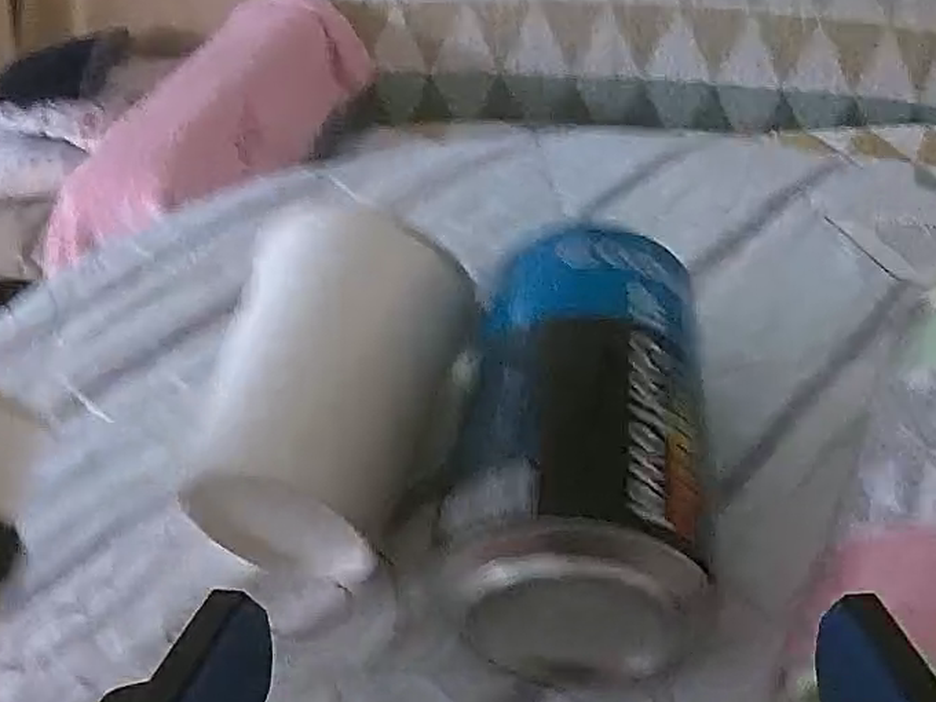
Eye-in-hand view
Seen from the camera, which is farther off, the white paper cup seen at [351, 328] or the cloth seen at [252, 98]?
=> cloth
Roughly how long would you say the white paper cup seen at [351, 328] is (mm)? Roughly is fine.
=> 102
Does the white paper cup seen at [351, 328] surpass 100 millimeters in width? Return a boolean.
=> False
